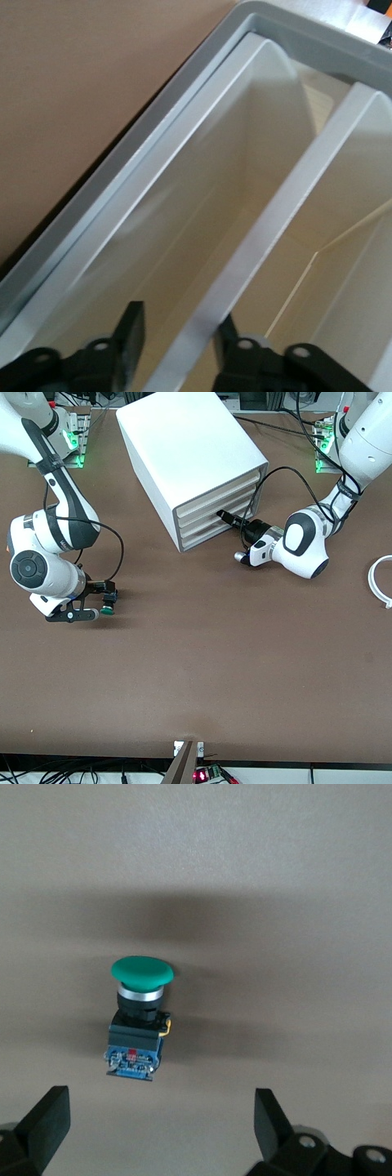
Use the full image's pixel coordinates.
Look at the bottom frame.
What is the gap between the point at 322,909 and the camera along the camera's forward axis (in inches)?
7.90

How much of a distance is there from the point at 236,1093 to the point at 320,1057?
0.069m

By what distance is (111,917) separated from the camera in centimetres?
20.5

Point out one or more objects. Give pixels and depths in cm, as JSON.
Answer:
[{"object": "button", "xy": [136, 1017], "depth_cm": 19.7}]

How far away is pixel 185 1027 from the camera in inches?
9.03

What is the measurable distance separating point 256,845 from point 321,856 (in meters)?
0.040

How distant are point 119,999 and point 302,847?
0.471 ft

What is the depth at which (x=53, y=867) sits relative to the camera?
19.5 cm

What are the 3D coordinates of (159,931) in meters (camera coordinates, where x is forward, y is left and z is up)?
(0.208, 0.024, 0.032)

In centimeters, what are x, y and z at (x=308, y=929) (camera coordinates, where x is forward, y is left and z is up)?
(20.5, -7.2, 3.2)

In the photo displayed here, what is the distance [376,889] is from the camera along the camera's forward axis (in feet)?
0.644

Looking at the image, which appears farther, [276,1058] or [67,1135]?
[67,1135]

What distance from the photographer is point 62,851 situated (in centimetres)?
19.2

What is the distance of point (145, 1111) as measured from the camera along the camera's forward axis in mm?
253

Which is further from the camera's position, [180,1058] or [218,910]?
[180,1058]

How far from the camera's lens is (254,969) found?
214mm

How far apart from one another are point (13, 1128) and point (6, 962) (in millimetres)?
140

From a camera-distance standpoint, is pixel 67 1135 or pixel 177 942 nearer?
pixel 177 942
